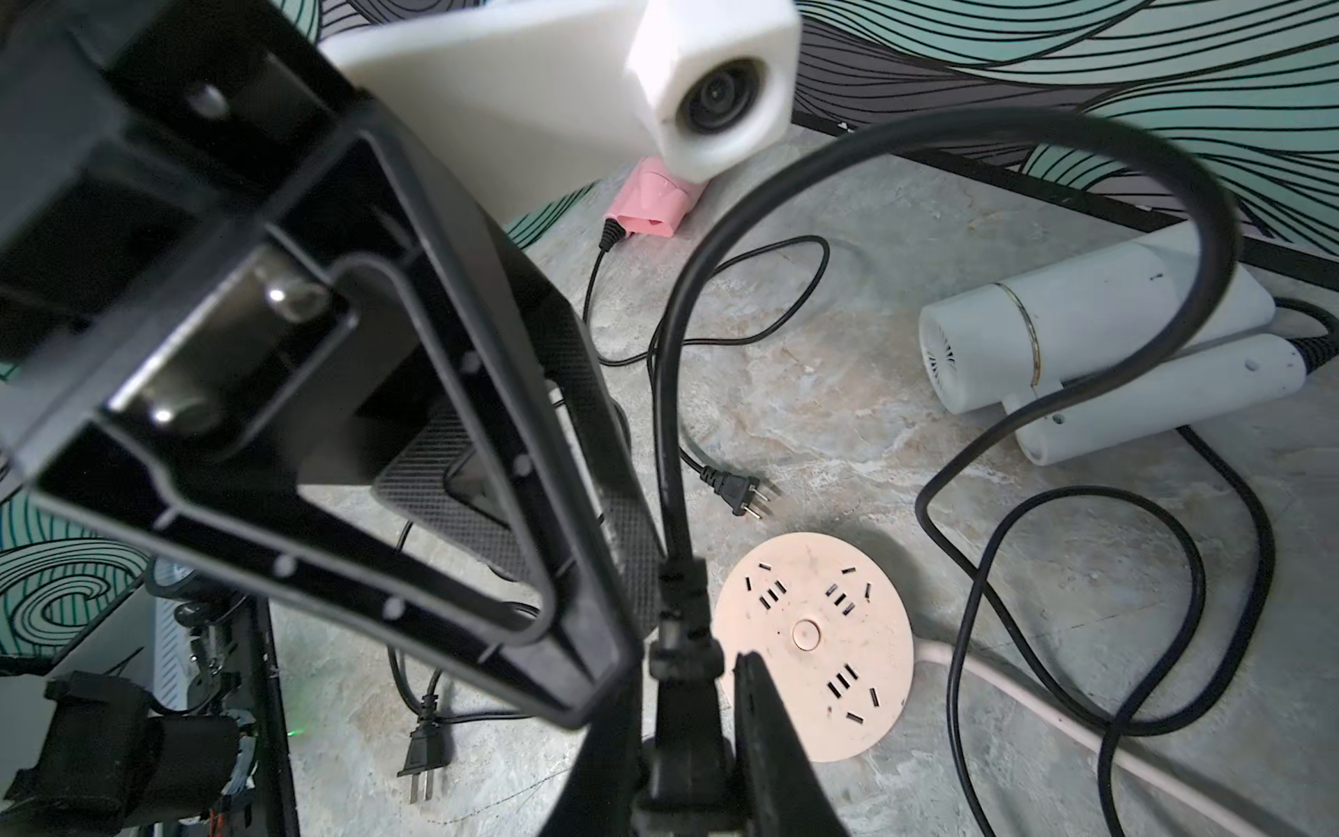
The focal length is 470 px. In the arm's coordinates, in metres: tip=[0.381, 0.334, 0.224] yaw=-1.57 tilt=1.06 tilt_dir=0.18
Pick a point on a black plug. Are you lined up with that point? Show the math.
Black plug: pixel (681, 675)
Going straight down, the gripper lands at: (682, 682)
Error right in the picture ≈ 0.003 m
Error up in the picture ≈ 0.000 m
Picture right, in the arm's axes = (cos(yaw), sin(yaw)) = (cos(-1.57), sin(-1.57)) = (0.001, -1.000)
Picture up, in the arm's axes = (-sin(yaw), cos(yaw)) = (1.000, 0.001)
Move = error right * picture right + error up * picture up = 0.003 * (0.001, -1.000) + 0.000 * (1.000, 0.001) = (0.000, -0.003) m
Target = tip + move = (0.381, 0.334) + (0.000, -0.003) = (0.381, 0.331) m
Distance to move = sqrt(0.000^2 + (-0.003)^2) = 0.003 m
Lined up (within 0.02 m)? 0.003 < 0.02, so yes
